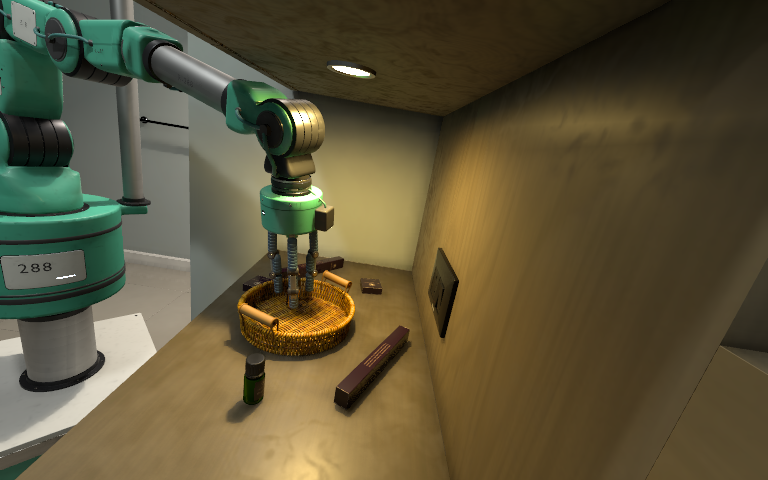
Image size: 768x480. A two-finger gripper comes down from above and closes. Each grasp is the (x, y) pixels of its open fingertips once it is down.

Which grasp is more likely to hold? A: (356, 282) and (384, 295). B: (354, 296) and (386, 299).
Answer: A

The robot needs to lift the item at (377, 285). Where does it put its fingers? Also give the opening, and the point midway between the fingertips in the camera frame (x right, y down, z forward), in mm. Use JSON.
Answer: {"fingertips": [[356, 287], [383, 289]], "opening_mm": 67, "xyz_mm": [-33, 116, 756]}

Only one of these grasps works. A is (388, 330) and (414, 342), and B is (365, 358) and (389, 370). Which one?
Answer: B

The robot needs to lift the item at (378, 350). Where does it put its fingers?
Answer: [[363, 356], [393, 371]]

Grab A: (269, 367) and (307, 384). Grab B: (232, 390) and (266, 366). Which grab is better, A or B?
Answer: B

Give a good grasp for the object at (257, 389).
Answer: [[234, 382], [273, 378]]

